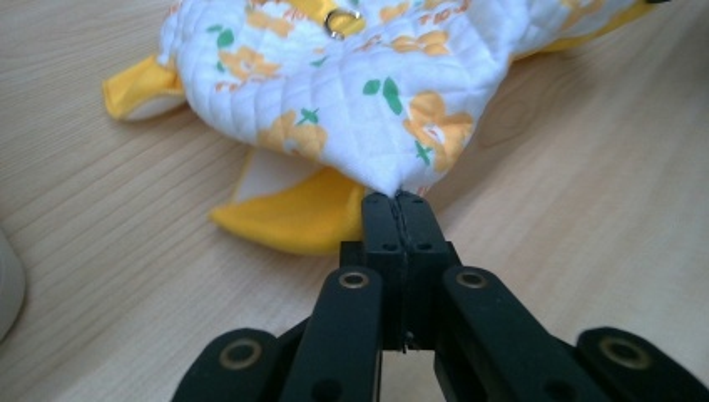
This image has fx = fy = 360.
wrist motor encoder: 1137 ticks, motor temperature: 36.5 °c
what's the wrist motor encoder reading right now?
1137 ticks
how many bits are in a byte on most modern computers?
eight bits
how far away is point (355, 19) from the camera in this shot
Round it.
20cm
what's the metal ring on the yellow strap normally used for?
it's normally used for clipping or tying something on, like a leash or a cord.
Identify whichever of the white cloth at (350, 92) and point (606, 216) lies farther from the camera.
Point (606, 216)
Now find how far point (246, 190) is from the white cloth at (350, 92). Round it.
6cm
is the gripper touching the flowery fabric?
yes, at its tip
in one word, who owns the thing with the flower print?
unknown
